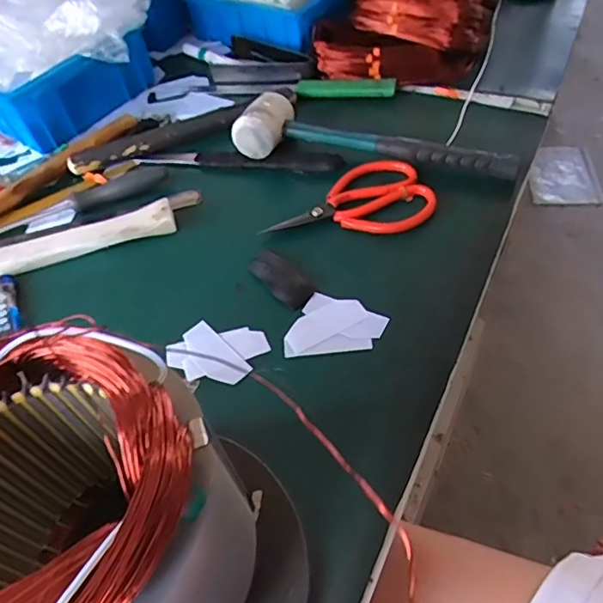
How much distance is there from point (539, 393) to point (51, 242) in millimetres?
1042

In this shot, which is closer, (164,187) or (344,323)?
(344,323)

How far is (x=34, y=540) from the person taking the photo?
320 millimetres

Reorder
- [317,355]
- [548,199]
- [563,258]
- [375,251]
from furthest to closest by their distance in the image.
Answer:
[548,199] > [563,258] > [375,251] > [317,355]

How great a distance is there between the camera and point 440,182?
532 millimetres

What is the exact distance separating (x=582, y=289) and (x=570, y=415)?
0.297 m

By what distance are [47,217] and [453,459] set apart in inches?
34.29

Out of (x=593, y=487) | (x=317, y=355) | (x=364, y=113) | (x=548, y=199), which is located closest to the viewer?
(x=317, y=355)

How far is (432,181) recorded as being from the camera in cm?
53.3

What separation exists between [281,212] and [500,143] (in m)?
0.265

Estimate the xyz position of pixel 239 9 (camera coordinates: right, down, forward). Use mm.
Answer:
(-79, -370, 690)

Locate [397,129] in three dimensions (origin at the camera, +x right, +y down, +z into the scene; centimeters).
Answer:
(11.1, -20.0, 63.0)

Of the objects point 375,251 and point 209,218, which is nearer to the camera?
point 375,251

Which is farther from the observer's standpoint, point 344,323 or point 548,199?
point 548,199

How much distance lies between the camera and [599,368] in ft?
3.848

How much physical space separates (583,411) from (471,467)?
28.6 cm

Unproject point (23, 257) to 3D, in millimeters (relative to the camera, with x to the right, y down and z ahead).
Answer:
(-263, -42, 515)

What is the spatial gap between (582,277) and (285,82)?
36.91 inches

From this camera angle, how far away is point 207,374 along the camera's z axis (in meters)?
0.427

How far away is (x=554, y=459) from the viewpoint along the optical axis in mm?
1115

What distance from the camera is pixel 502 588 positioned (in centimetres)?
47.5

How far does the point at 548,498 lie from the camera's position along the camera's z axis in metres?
1.058

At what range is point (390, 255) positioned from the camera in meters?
0.490
